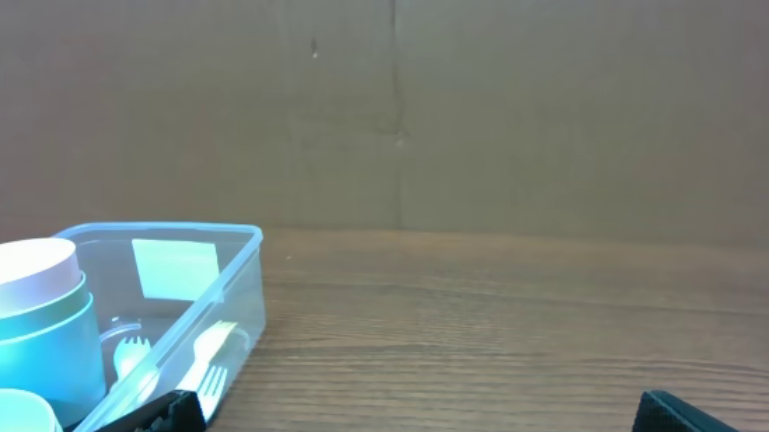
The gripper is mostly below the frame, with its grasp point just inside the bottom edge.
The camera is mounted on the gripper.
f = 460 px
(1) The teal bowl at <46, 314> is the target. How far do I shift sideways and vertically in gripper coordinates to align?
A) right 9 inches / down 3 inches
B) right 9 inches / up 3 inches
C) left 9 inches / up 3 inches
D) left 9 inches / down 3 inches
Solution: D)
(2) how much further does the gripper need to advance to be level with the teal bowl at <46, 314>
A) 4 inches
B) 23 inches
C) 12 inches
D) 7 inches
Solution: D)
